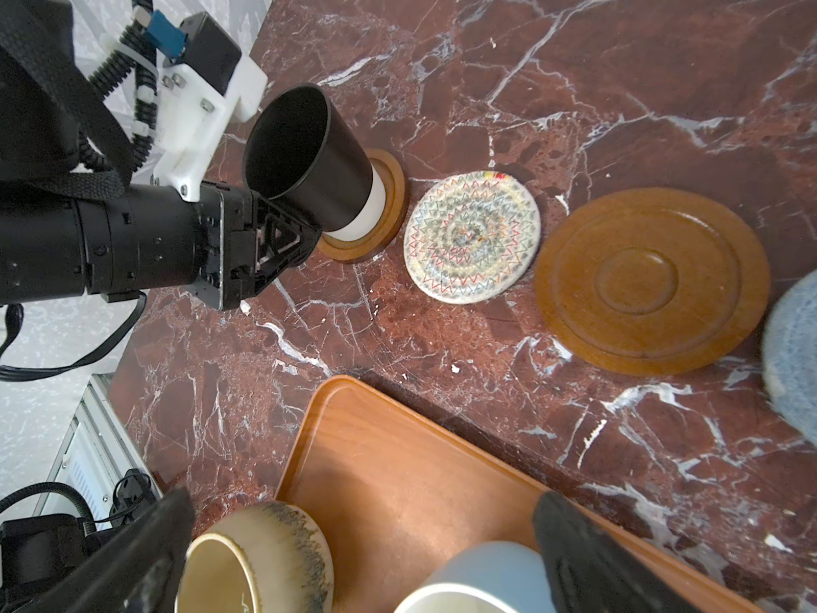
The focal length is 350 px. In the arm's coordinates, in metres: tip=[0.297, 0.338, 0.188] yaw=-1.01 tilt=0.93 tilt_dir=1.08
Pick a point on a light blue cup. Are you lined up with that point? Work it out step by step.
Light blue cup: pixel (495, 580)
Going straight down, the gripper lands at: (492, 457)
Offset right in the picture: about 0.013 m
Offset up in the picture: about -0.039 m
Picture right, in the arm's axes = (cos(yaw), sin(yaw)) = (cos(-1.01), sin(-1.01)) = (0.532, -0.847)
Picture up, in the arm's axes = (-sin(yaw), cos(yaw)) = (0.847, 0.532)
Move = offset right * picture right + offset up * picture up = 0.013 * (0.532, -0.847) + (-0.039) * (0.847, 0.532) = (-0.026, -0.032) m
Goal = tip + move = (0.297, 0.338) + (-0.026, -0.032) = (0.271, 0.306) m
Length of the move = sqrt((-0.026)^2 + (-0.032)^2) = 0.041 m
Lined up (within 0.02 m)? 0.041 >= 0.02, so no
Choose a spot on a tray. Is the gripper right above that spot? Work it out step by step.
Tray: pixel (403, 492)
Going straight down, the gripper lands at: (492, 457)
Offset right in the picture: about -0.071 m
Offset up in the picture: about -0.026 m
Picture right, in the arm's axes = (cos(yaw), sin(yaw)) = (cos(-1.01), sin(-1.01)) = (0.532, -0.847)
Picture up, in the arm's axes = (-sin(yaw), cos(yaw)) = (0.847, 0.532)
Move = offset right * picture right + offset up * picture up = -0.071 * (0.532, -0.847) + (-0.026) * (0.847, 0.532) = (-0.060, 0.046) m
Goal = tip + move = (0.297, 0.338) + (-0.060, 0.046) = (0.237, 0.384) m
Length of the move = sqrt((-0.060)^2 + 0.046^2) = 0.076 m
Lined up (within 0.02 m)? 0.076 >= 0.02, so no
